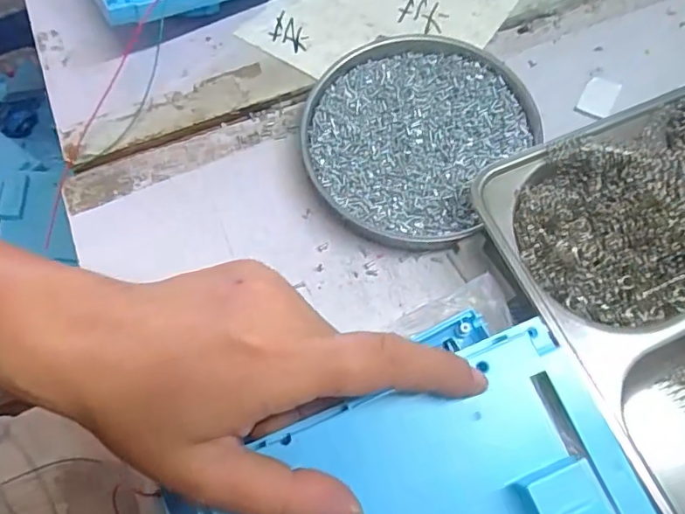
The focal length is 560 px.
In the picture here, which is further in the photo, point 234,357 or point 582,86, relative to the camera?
point 582,86

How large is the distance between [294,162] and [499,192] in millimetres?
127

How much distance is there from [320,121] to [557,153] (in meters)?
0.14

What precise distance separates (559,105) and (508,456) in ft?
0.79

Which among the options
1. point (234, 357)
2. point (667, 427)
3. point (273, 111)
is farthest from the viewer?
point (273, 111)

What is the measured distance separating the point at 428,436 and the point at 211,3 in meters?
0.30

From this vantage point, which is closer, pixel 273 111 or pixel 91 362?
pixel 91 362

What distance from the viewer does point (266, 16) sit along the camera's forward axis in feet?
1.25

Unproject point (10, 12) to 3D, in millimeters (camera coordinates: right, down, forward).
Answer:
(-620, -457, 1039)

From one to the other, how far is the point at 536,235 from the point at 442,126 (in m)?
0.10

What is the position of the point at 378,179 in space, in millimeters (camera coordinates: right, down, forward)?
(22, -46, 333)

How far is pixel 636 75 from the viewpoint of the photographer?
365mm

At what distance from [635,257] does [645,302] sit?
0.02m

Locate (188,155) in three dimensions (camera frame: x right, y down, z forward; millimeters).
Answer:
(-98, -65, 352)

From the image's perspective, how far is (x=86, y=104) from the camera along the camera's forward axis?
1.158 ft

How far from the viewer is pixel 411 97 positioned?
0.35 metres

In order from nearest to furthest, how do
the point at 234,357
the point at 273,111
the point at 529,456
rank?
the point at 234,357 < the point at 529,456 < the point at 273,111

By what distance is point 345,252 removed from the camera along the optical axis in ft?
1.06

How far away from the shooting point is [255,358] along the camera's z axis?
181mm

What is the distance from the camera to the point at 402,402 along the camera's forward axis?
21.6 centimetres

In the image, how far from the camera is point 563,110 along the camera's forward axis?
357 millimetres

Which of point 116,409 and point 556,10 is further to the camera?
point 556,10

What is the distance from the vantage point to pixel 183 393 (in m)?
0.18
